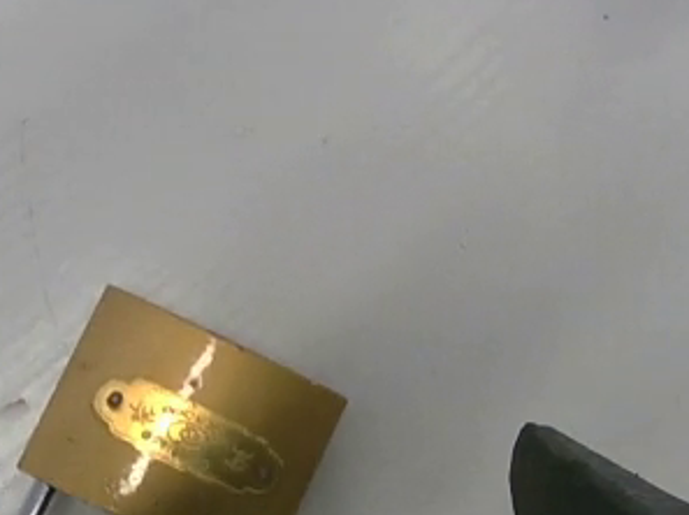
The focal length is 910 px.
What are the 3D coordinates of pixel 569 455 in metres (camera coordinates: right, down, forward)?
(0.031, 0.027, 0.125)

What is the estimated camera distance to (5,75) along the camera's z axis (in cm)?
24.0

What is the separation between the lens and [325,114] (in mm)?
253

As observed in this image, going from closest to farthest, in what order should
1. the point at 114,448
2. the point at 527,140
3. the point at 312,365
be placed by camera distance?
the point at 114,448 < the point at 312,365 < the point at 527,140

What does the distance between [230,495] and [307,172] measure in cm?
8.9

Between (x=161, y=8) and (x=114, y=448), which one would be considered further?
(x=161, y=8)

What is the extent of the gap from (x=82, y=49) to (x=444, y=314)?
4.76 inches

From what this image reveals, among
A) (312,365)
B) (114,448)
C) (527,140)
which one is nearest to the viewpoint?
(114,448)

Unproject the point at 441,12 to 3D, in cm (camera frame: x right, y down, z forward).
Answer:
(2.7, -6.8, 26.5)

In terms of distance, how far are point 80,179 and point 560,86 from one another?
13.6cm

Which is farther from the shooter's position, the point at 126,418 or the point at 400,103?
the point at 400,103

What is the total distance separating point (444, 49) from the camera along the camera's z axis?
263 mm

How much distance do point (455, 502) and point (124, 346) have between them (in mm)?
96

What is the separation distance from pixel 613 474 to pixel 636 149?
167 millimetres

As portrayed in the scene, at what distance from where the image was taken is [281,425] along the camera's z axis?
0.219m

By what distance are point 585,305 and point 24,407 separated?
153 mm

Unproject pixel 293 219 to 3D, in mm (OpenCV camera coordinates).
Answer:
(-14, -10, 246)

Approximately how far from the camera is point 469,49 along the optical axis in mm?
264

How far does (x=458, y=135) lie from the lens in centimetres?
25.9

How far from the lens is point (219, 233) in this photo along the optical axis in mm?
242

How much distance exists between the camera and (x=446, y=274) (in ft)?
0.821

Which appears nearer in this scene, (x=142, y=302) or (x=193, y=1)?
(x=142, y=302)

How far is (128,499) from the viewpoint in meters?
0.208
